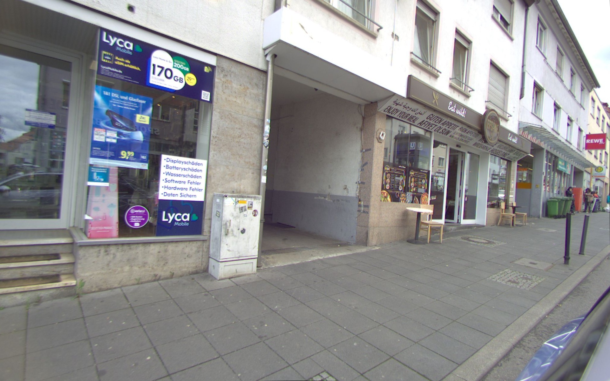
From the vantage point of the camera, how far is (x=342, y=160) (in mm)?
7344

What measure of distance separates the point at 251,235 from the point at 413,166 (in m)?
4.22

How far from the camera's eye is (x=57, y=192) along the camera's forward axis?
192 inches

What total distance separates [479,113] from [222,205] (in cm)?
774

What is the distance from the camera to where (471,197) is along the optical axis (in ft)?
36.2

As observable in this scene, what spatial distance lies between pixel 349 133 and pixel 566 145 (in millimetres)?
15891

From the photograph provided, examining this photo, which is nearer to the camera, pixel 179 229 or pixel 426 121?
pixel 179 229

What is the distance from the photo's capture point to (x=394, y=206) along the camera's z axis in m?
7.21

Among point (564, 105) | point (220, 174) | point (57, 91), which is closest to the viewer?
point (220, 174)

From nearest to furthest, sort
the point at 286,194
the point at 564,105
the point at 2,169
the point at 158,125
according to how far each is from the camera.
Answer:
the point at 2,169, the point at 158,125, the point at 286,194, the point at 564,105

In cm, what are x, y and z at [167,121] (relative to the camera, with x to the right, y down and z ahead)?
(-304, -143, 720)

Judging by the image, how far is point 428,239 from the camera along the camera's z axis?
743 cm

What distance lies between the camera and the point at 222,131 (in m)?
4.42

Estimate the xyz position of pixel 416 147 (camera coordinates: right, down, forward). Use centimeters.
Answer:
(340, -111, 932)

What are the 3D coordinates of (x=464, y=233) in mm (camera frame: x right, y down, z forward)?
(4472, 1235, 8607)

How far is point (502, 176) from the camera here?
1180cm

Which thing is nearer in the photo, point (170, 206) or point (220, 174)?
point (170, 206)

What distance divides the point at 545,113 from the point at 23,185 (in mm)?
19667

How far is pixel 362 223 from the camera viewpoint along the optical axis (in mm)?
6792

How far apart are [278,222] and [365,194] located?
308 cm

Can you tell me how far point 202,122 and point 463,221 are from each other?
908 centimetres

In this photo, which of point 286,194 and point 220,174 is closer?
point 220,174

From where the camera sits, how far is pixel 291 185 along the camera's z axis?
8759mm
